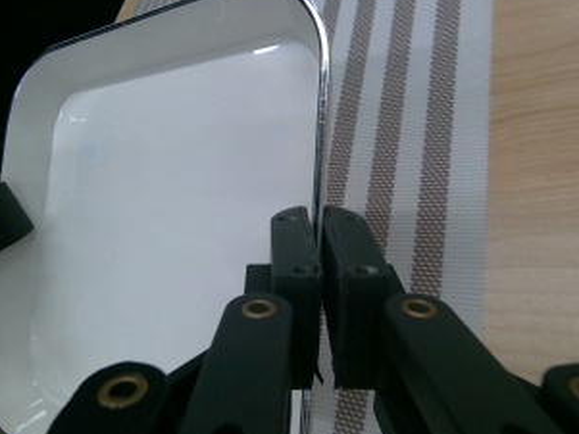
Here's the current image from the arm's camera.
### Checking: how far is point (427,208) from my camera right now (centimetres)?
17.1

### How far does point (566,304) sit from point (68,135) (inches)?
8.1

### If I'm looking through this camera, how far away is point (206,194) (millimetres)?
147

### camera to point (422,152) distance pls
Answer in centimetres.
18.2

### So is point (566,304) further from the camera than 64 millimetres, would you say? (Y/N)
Y

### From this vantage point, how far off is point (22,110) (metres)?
0.174

